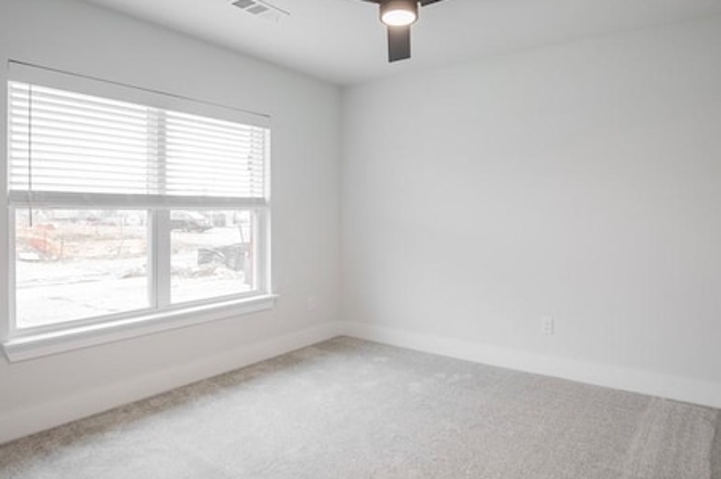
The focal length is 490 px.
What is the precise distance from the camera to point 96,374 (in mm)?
3020

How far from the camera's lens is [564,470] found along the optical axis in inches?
93.0

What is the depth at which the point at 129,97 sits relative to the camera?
3.11m

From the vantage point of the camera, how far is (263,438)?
269 centimetres

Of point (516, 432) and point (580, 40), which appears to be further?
point (580, 40)

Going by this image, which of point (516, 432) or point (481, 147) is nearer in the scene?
point (516, 432)

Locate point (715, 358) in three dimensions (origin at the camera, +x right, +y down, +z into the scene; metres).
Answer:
(2.25, 0.75, 3.11)

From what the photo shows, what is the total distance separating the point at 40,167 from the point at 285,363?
2218mm

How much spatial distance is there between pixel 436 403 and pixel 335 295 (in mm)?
1926

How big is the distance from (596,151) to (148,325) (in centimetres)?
332

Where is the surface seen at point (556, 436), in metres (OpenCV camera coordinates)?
(1.07, 1.07, 2.71)

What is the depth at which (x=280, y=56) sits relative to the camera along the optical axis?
152 inches

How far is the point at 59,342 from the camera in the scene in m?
2.82

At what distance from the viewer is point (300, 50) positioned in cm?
371

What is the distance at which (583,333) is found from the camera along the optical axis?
141 inches

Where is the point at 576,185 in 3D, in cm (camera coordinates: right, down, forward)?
(160, -40, 356)

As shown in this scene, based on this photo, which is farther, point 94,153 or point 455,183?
point 455,183

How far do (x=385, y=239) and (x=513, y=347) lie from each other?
1.47 metres

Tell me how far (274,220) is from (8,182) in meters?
1.94

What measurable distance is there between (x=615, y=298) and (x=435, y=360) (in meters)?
1.46

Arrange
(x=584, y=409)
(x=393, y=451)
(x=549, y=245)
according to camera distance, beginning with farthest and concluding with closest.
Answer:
(x=549, y=245) → (x=584, y=409) → (x=393, y=451)

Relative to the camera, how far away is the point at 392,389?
3425 millimetres

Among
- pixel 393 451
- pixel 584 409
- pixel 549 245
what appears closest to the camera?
pixel 393 451
